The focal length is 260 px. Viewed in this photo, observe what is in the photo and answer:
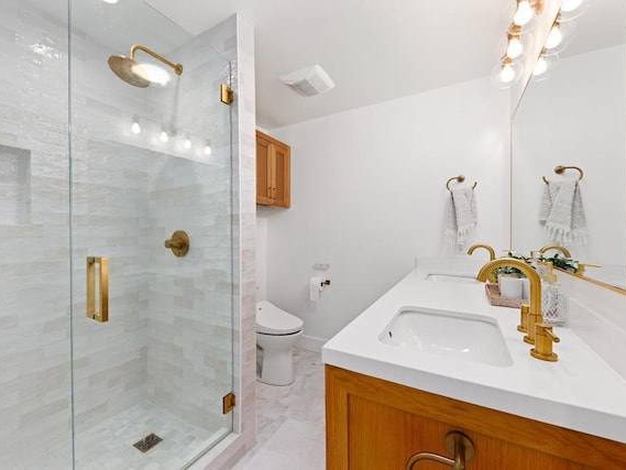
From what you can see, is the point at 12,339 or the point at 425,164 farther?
the point at 425,164

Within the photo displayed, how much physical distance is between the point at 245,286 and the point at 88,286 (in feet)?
2.22

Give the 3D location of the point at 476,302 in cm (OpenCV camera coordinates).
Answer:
(70, 29, 114)

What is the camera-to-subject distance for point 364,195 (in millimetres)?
2419

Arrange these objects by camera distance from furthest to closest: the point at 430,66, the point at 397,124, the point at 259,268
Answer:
the point at 259,268 > the point at 397,124 > the point at 430,66

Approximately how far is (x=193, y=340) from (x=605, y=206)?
5.78 ft

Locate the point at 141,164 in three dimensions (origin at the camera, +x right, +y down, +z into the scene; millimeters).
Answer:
(-963, -395, 1430)

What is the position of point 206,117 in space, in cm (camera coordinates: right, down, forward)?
(-60, -66, 145)

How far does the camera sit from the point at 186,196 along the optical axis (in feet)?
4.83

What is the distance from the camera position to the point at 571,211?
34.3 inches

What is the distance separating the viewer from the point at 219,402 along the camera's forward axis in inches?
54.4

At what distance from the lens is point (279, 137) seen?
2814 mm

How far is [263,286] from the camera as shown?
9.33ft

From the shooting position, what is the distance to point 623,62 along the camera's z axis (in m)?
0.60

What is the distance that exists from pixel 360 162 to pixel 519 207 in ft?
4.21

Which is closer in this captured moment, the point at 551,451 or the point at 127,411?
the point at 551,451

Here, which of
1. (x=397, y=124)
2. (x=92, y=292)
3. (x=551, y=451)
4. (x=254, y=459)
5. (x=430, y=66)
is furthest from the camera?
(x=397, y=124)

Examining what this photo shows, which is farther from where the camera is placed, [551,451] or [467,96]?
[467,96]

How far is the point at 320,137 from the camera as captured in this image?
8.56 ft

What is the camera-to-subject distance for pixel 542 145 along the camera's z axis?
1.15 m

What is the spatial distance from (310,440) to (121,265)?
142 centimetres

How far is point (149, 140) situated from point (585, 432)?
187 centimetres

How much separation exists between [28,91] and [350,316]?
2.58m
